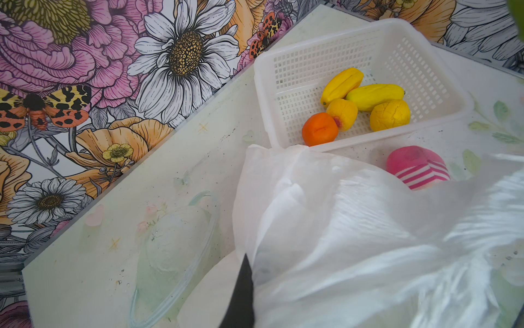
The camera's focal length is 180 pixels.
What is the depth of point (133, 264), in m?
0.399
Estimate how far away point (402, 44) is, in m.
0.414
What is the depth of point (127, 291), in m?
0.380
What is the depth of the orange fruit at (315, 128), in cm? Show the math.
True size ≈ 7.0 cm
Opposite edges: (302, 132), (336, 124)
Apparent size = sqrt((336 - 302)^2 + (132 - 124)^2) = 35 px
Distance = focal length * true size / apparent size = 180 * 7.0 / 35 = 36.0 cm
